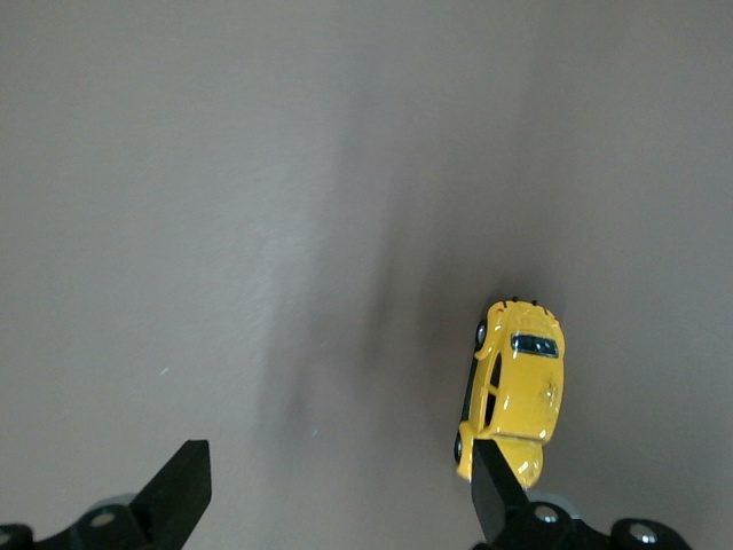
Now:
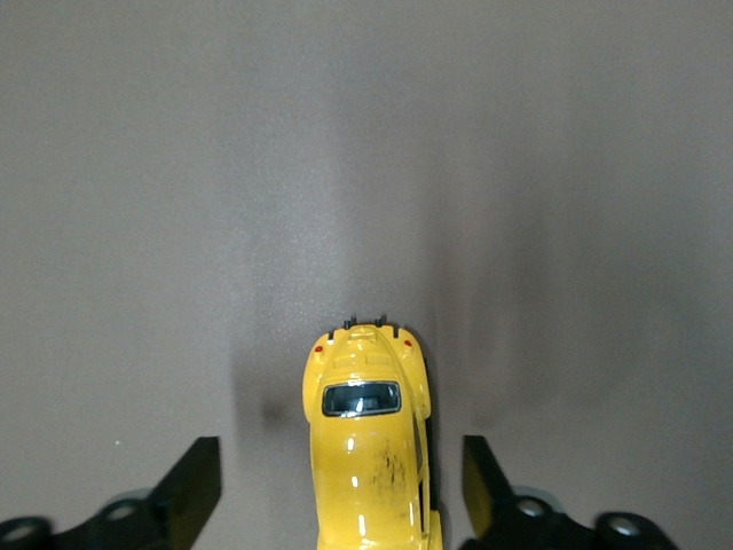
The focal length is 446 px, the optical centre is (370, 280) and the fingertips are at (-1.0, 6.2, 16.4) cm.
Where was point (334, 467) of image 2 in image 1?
[518, 382]
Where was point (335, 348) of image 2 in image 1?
[511, 312]
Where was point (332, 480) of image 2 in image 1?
[514, 390]
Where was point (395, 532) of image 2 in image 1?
[543, 428]
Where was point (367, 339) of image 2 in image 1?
[532, 310]
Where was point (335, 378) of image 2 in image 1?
[519, 329]
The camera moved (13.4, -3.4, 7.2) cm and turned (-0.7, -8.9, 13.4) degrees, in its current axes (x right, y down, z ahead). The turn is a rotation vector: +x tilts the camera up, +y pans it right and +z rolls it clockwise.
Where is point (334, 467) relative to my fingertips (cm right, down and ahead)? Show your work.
Match in image 1: (518, 382)
Lens distortion: small
Corrected for the turn = (518, 382) rotated by (0.7, 8.9, -13.4) degrees = (620, 335)
Shift in x = 620 - 334 = 286 px
Pixels from centre = 620 - 370 = 250 px
Depth = (focal length * move right - pixels from centre * move ahead) / shift = (446 * 13.4 - 250 * 7.2) / 286 = (5976.4 - 1800) / 286 = 4176.4 / 286 = 14.6 cm
Right of the camera = (x - centre x) * depth / focal length = (334 - 370) * 14.6 / 446 = -1.2 cm
Down from the camera = (y - centre y) * depth / focal length = (467 - 280) * 14.6 / 446 = 6.1 cm
Offset = (right, down, depth) - fingertips = (-1.2, 6.1, 14.6) - (-1.0, 6.2, 16.4) = (-0.2, -0.1, -1.8) cm
Would closing now pinch that exact spot? yes
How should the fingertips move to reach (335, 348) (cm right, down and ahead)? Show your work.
Match in image 1: (511, 312)
Lens distortion: small
Corrected for the turn = (511, 312) rotated by (0.7, 8.9, -13.4) degrees = (594, 264)
Shift in x = 594 - 335 = 259 px
Pixels from centre = 594 - 370 = 224 px
Depth = (focal length * move right - pixels from centre * move ahead) / shift = (446 * 13.4 - 224 * 7.2) / 259 = (5976.4 - 1612.8) / 259 = 4363.6 / 259 = 16.8 cm
Right of the camera = (x - centre x) * depth / focal length = (335 - 370) * 16.8 / 446 = -1.3 cm
Down from the camera = (y - centre y) * depth / focal length = (348 - 280) * 16.8 / 446 = 2.6 cm
Offset = (right, down, depth) - fingertips = (-1.3, 2.6, 16.8) - (-1.0, 6.2, 16.4) = (-0.3, -3.6, 0.4) cm
Would closing now pinch that exact spot? no
